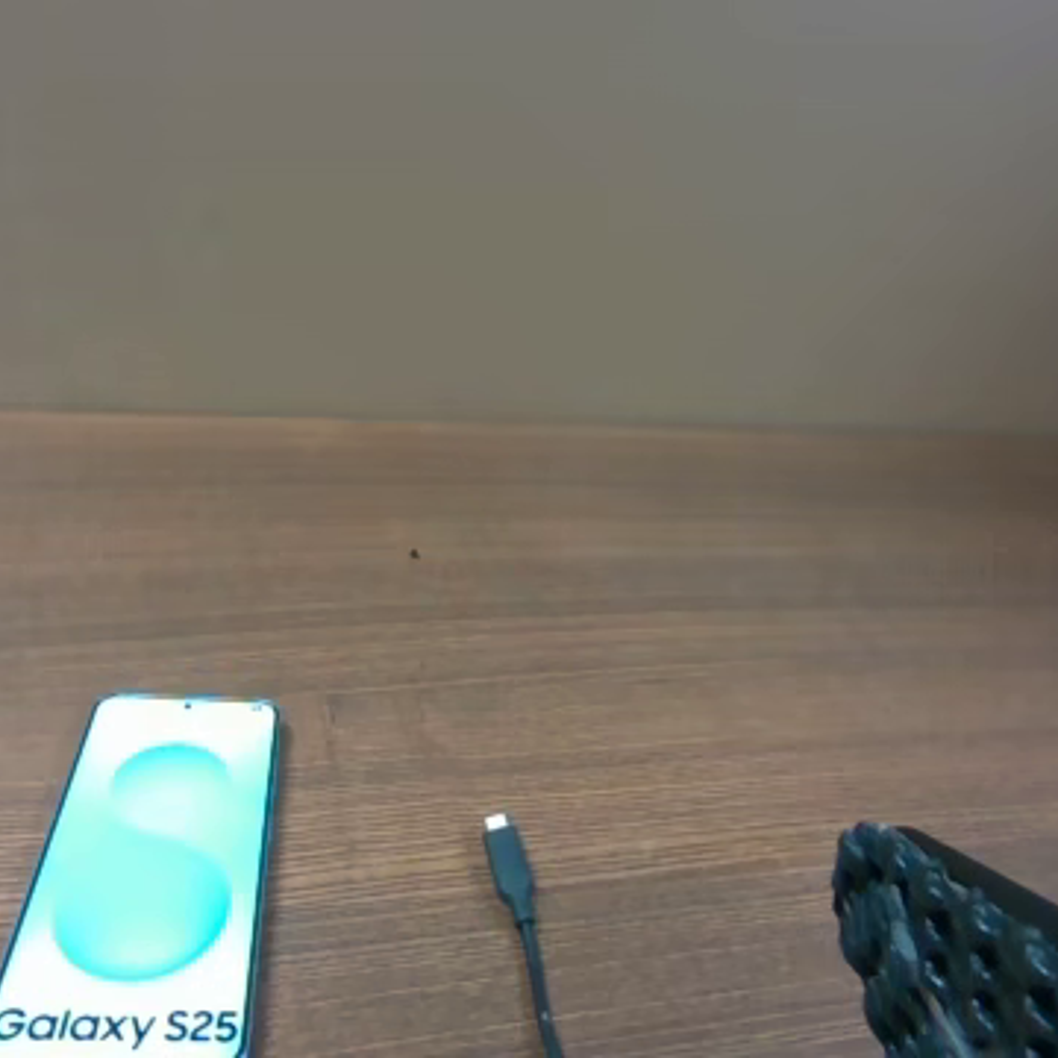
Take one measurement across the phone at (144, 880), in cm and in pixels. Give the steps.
Real size ≈ 6.9 cm
Opposite edges: (38, 870), (263, 892)
Apparent size = √((263 − 38)² + (892 − 870)²) = 226 px
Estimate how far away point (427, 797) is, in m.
0.344
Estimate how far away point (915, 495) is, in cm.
63.6
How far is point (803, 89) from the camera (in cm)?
58.7
